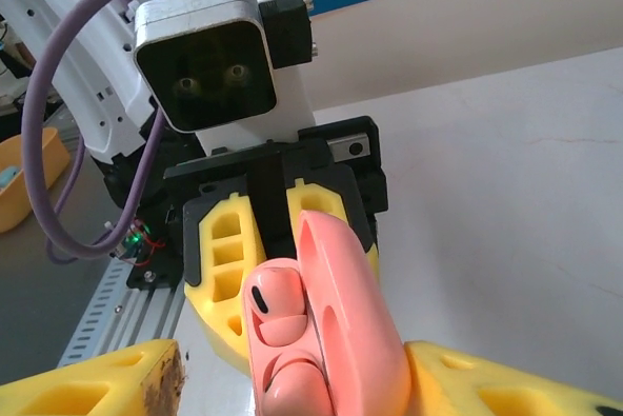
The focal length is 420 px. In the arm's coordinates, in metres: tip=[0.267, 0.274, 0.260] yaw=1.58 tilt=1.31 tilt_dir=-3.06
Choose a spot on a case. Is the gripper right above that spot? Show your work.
Case: pixel (361, 402)
Where the gripper would land: (292, 365)
Error right in the picture ≈ 0.016 m
Error up in the picture ≈ -0.014 m
Picture right, in the arm's axes = (cos(yaw), sin(yaw)) = (cos(1.58), sin(1.58)) = (-0.009, 1.000)
Picture up, in the arm's axes = (-sin(yaw), cos(yaw)) = (-1.000, -0.009)
Move = error right * picture right + error up * picture up = 0.016 * (-0.009, 1.000) + (-0.014) * (-1.000, -0.009) = (0.014, 0.016) m
Goal = tip + move = (0.267, 0.274) + (0.014, 0.016) = (0.281, 0.290) m
Length of the move = sqrt(0.014^2 + 0.016^2) = 0.021 m
Lined up (within 0.02 m)? 0.021 >= 0.02, so no
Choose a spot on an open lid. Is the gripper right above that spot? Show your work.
Open lid: pixel (355, 297)
Where the gripper would land: (292, 365)
Error right in the picture ≈ 0.018 m
Error up in the picture ≈ 0.005 m
Picture right, in the arm's axes = (cos(yaw), sin(yaw)) = (cos(1.58), sin(1.58)) = (-0.009, 1.000)
Picture up, in the arm's axes = (-sin(yaw), cos(yaw)) = (-1.000, -0.009)
Move = error right * picture right + error up * picture up = 0.018 * (-0.009, 1.000) + 0.005 * (-1.000, -0.009) = (-0.005, 0.018) m
Goal = tip + move = (0.267, 0.274) + (-0.005, 0.018) = (0.262, 0.292) m
Length of the move = sqrt((-0.005)^2 + 0.018^2) = 0.019 m
Lined up (within 0.02 m)? 0.019 < 0.02, so yes
